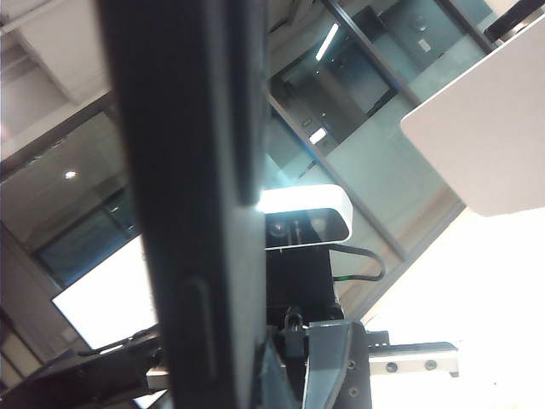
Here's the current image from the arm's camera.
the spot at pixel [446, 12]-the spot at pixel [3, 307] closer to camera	the spot at pixel [3, 307]
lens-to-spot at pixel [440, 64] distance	3.48 metres
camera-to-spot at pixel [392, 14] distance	3.53 metres
